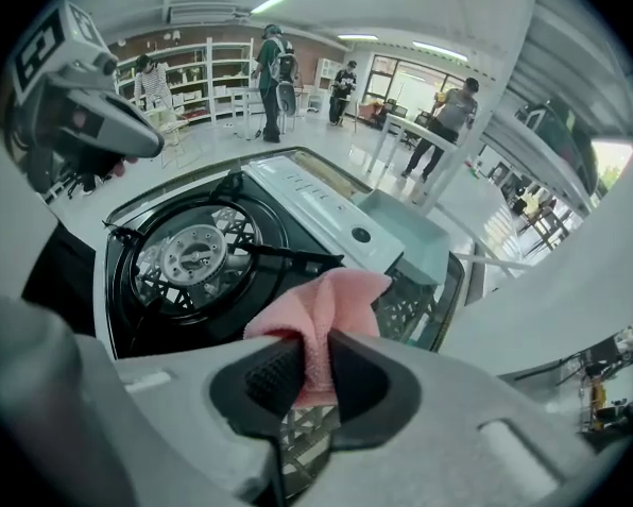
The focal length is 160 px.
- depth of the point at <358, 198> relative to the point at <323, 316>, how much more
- About 187 millimeters.
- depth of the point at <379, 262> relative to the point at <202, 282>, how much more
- About 39 millimeters.
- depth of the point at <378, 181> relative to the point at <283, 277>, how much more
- About 1693 millimeters.
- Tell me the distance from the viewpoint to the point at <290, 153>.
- Maybe 467 millimeters.
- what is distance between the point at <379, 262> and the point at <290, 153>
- Around 480 millimeters.
